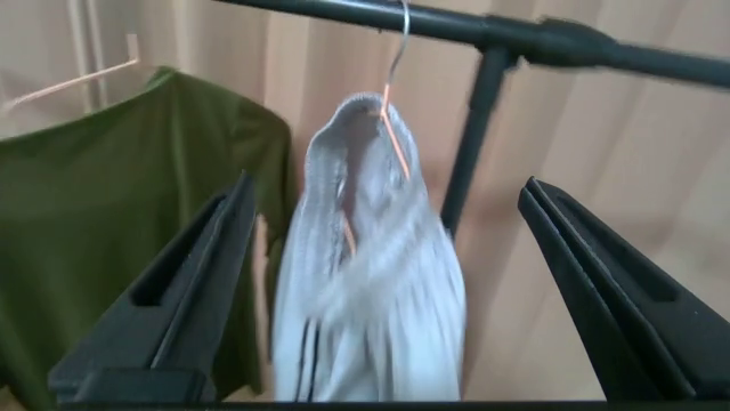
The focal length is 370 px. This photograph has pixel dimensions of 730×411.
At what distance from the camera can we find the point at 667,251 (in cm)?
60.6

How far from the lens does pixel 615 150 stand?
0.538 meters

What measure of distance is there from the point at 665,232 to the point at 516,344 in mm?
333

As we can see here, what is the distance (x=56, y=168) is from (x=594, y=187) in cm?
69.3

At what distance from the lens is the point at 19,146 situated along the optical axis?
338 millimetres

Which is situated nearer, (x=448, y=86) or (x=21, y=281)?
(x=21, y=281)

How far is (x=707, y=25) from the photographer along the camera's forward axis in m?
0.452

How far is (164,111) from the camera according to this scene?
1.342ft

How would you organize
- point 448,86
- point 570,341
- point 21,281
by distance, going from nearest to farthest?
point 21,281 → point 448,86 → point 570,341

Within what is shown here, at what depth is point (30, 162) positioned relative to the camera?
0.349m

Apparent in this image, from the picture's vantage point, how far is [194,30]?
530 mm

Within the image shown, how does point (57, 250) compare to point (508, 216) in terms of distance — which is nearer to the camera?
point (57, 250)

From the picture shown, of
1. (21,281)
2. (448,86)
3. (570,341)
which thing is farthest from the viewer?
(570,341)

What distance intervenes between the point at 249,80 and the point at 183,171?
0.631ft

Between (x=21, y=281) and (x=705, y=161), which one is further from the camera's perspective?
(x=705, y=161)

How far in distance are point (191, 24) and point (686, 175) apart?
2.481 ft

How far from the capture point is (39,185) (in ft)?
1.186

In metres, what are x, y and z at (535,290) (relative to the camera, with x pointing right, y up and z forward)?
(0.317, -0.157, 0.675)

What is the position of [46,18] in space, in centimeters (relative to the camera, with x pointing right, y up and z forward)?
(-47.7, 28.0, 55.4)

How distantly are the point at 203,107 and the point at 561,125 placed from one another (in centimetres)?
48.2

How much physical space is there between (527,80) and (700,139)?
26.5cm

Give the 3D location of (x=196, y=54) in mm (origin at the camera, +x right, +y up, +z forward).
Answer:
(-247, 224, 551)

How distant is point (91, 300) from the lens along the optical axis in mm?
435
